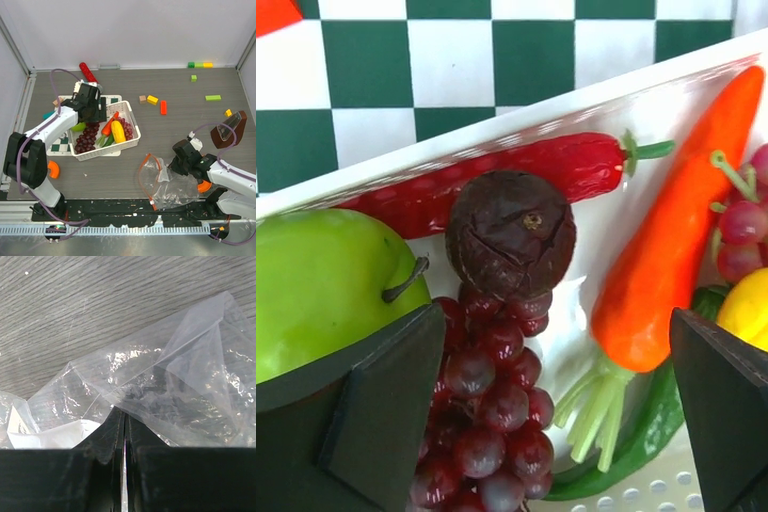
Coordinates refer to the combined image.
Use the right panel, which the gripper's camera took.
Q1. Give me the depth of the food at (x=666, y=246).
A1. roughly 204 millimetres

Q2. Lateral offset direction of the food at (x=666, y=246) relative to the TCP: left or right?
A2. right

